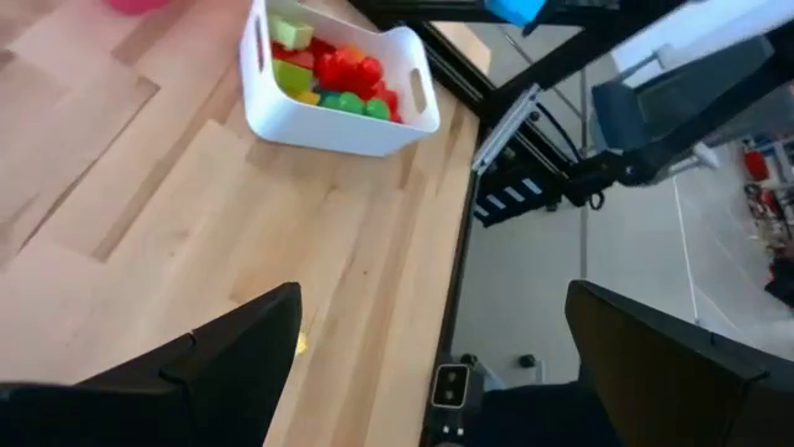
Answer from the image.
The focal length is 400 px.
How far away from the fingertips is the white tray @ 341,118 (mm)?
about 301 mm
